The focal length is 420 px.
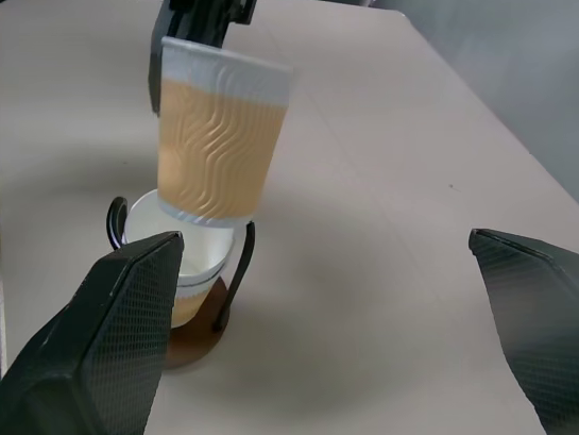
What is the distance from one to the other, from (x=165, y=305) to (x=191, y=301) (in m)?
0.198

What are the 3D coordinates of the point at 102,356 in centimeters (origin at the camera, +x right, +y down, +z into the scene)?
(-2.8, 2.1, 6.3)

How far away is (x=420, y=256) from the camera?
48.4 centimetres

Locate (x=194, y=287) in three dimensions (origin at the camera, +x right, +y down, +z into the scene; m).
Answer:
(-0.059, 0.044, 0.263)

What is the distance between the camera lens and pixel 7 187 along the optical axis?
1.233 feet

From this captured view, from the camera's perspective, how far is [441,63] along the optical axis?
858mm

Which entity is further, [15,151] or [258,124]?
[15,151]

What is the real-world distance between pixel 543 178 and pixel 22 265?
0.737 metres

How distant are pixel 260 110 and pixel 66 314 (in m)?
0.146

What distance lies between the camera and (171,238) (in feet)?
0.321

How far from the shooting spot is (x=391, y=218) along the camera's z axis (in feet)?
1.662

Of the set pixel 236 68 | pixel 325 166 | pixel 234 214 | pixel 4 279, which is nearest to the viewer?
pixel 236 68

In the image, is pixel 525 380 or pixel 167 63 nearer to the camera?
pixel 525 380

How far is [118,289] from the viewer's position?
0.070 metres

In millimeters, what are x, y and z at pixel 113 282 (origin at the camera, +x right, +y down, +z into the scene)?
(-30, 11, 71)

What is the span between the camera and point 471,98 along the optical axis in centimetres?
80.1

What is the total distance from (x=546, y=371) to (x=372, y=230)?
0.413 meters

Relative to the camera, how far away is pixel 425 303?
0.444 meters

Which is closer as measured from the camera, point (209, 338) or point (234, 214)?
point (234, 214)

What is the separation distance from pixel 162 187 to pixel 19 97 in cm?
33.2

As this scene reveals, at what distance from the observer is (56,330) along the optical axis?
0.205 feet

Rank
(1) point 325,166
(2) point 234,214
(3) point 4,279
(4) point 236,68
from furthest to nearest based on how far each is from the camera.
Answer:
1. (1) point 325,166
2. (3) point 4,279
3. (2) point 234,214
4. (4) point 236,68

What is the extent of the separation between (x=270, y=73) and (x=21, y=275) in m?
0.277
